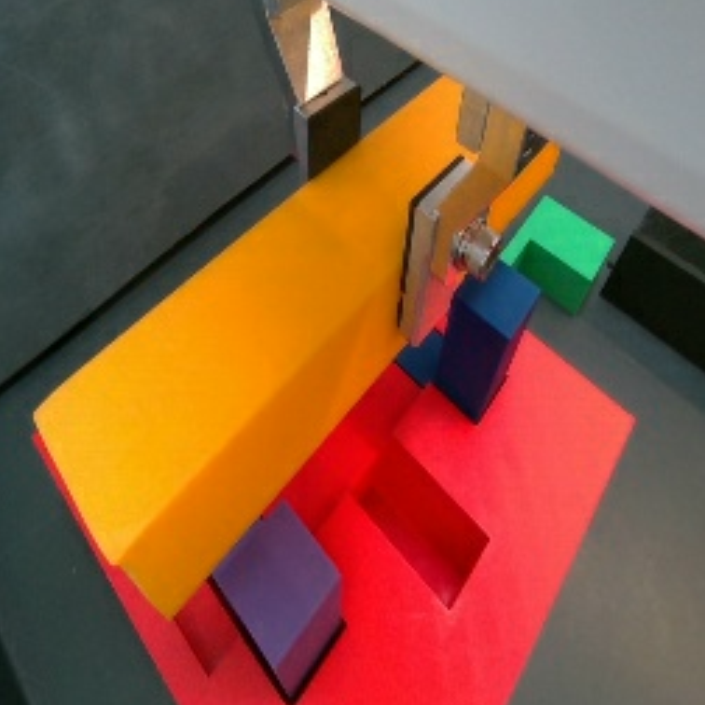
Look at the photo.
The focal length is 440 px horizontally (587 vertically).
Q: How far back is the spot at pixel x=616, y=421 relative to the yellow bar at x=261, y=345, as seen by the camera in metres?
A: approx. 0.135 m
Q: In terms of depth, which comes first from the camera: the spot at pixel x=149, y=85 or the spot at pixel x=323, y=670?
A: the spot at pixel x=323, y=670
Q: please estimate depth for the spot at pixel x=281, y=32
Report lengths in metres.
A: approx. 0.115 m
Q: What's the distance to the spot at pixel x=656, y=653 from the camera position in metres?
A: approx. 0.237 m
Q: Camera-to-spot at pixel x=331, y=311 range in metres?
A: approx. 0.112 m
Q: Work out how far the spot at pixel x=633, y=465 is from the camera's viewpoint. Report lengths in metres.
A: approx. 0.287 m
